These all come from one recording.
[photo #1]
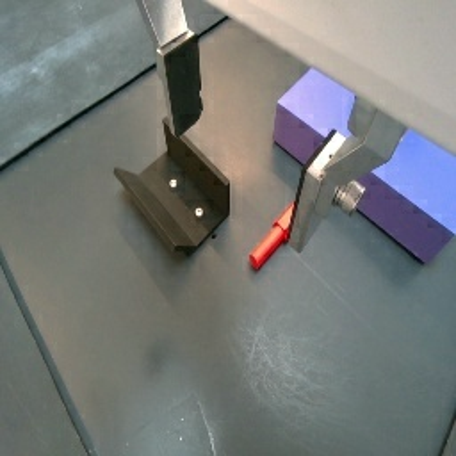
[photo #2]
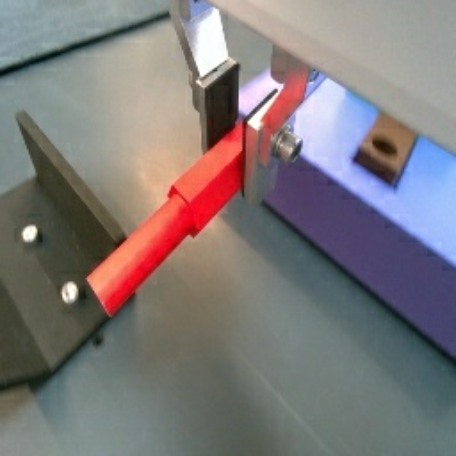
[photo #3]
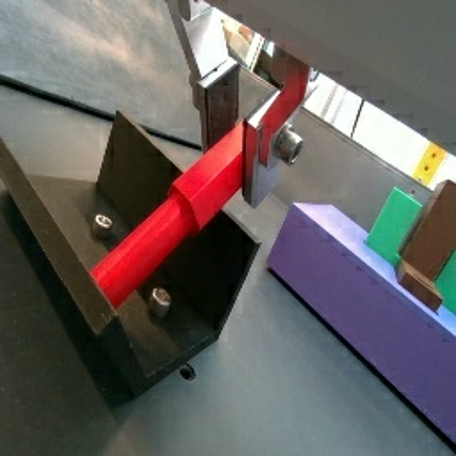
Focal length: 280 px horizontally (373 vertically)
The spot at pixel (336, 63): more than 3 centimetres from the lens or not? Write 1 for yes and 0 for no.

1

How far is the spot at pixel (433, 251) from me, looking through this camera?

~26.6 centimetres.

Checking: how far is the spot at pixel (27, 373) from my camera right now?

~9.0 centimetres.

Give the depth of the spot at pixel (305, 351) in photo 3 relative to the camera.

~19.1 centimetres.

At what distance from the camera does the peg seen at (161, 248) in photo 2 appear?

~12.6 centimetres.

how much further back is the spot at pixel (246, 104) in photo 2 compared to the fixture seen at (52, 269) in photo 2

~4.1 centimetres.

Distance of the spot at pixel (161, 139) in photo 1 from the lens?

~41.4 centimetres.

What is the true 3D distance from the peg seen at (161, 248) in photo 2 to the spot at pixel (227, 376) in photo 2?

~7.9 centimetres.

